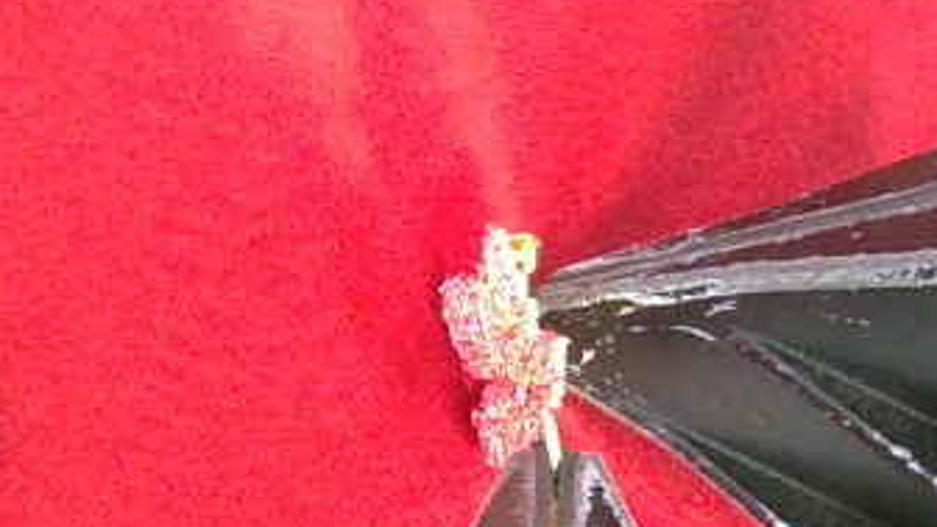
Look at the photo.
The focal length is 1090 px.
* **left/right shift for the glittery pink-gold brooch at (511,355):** 0.6 cm to the left.
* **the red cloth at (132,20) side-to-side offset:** 6.0 cm to the left.
